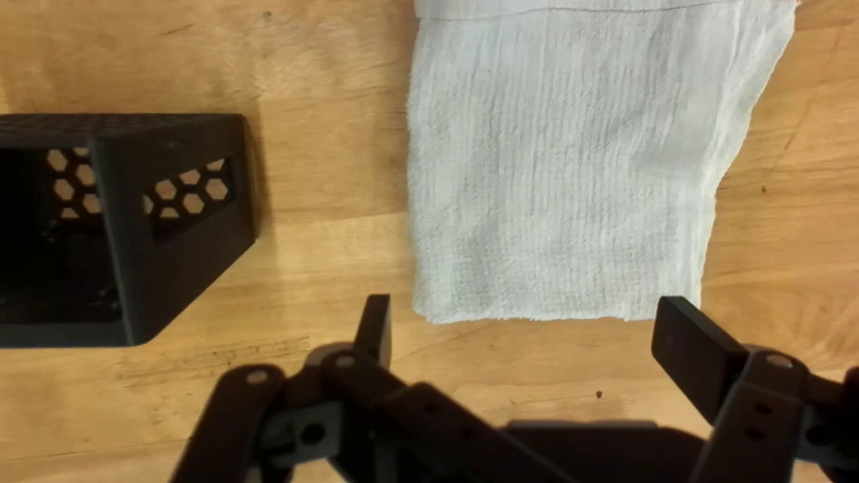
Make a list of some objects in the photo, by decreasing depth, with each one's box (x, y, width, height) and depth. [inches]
1. white cloth: [408, 0, 388, 323], 11.3 in
2. black plastic box: [0, 114, 256, 233], 7.1 in

